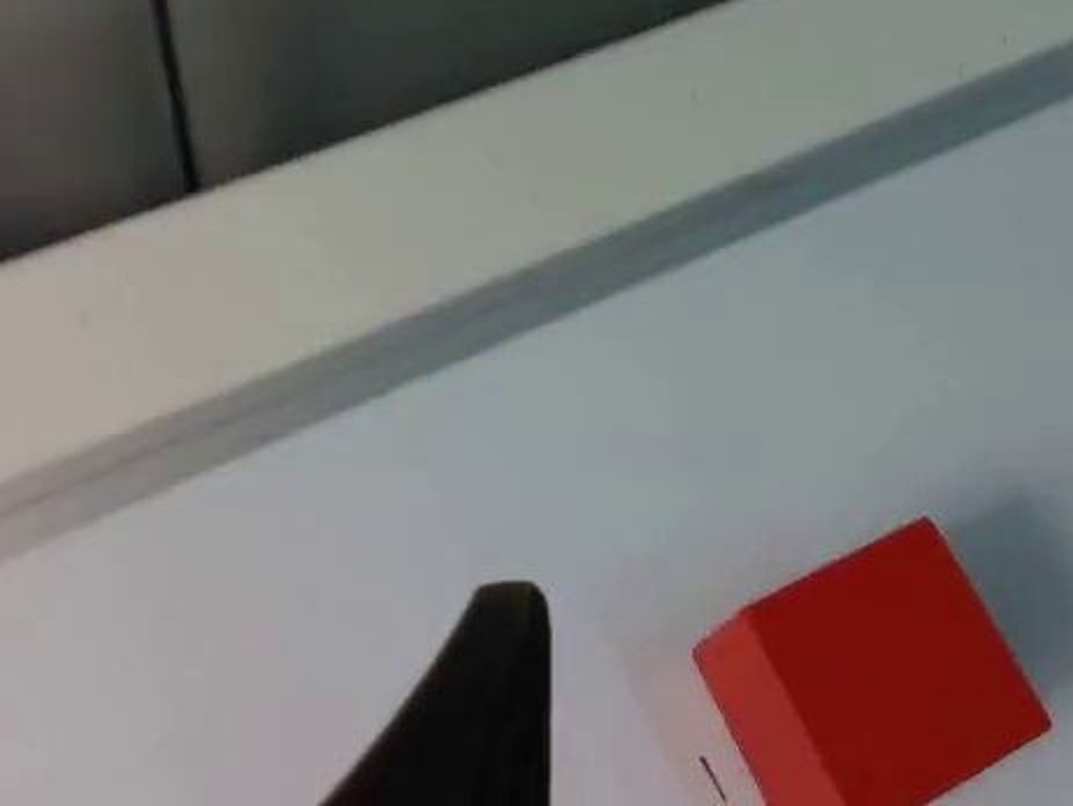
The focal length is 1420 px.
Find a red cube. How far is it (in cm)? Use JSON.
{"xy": [876, 670], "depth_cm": 30.1}
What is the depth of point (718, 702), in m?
0.329
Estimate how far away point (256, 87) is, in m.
0.457
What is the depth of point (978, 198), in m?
0.407
